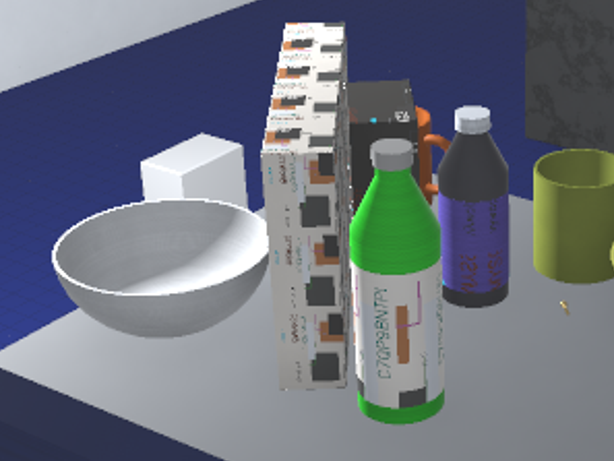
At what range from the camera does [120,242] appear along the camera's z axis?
143.2 centimetres

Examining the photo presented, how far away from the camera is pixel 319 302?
1.23m

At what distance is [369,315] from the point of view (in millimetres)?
1176

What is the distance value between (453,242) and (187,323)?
0.23 meters

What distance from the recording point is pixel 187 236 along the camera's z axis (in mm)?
1442

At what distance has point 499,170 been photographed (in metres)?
1.32

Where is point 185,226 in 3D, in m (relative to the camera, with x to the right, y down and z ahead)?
(-0.108, -0.003, 1.442)

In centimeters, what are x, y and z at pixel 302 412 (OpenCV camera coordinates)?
(-0.3, 14.1, 123.4)

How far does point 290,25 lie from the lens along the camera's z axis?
143.4 cm

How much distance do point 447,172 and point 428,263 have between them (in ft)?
0.60

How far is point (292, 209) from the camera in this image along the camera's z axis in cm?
119.3

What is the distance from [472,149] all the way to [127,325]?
317mm

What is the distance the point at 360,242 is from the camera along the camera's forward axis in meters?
1.15

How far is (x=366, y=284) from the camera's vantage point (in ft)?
3.82

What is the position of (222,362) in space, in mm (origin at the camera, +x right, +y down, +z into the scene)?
(-69, 108, 1310)
